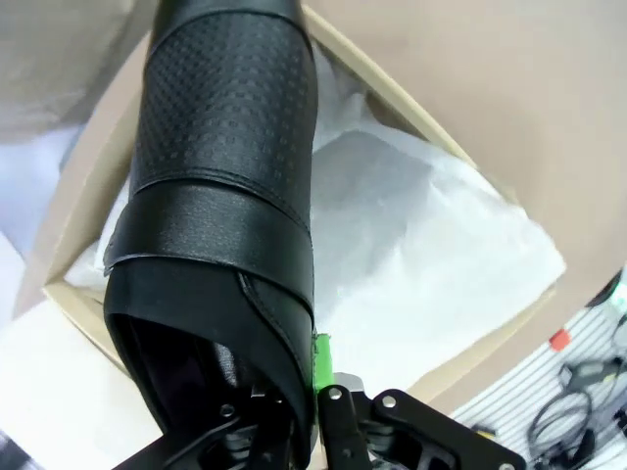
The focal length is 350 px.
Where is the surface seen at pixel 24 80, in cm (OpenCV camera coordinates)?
(-33.4, -19.1, 28.2)

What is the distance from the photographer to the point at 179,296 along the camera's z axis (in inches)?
3.27

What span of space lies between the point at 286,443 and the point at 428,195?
0.590 feet

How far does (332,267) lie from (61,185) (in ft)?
1.167

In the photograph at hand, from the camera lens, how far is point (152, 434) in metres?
0.437

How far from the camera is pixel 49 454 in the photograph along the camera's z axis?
42.9 cm

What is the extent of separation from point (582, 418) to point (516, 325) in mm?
631

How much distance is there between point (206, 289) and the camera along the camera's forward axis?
85 millimetres

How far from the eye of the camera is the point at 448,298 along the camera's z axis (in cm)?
27.6

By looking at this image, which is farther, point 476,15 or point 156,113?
point 476,15

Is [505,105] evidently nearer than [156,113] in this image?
No

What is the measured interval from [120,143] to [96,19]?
9.12 inches

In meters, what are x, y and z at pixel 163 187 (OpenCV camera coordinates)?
(-0.042, -0.016, 0.094)

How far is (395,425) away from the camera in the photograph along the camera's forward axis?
9.2cm

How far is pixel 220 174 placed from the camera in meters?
0.094

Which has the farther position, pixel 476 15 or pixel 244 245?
pixel 476 15

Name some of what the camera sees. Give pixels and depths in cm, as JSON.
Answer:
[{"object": "shoe", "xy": [223, 187], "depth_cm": 9.4}]

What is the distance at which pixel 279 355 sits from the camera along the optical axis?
0.300 feet
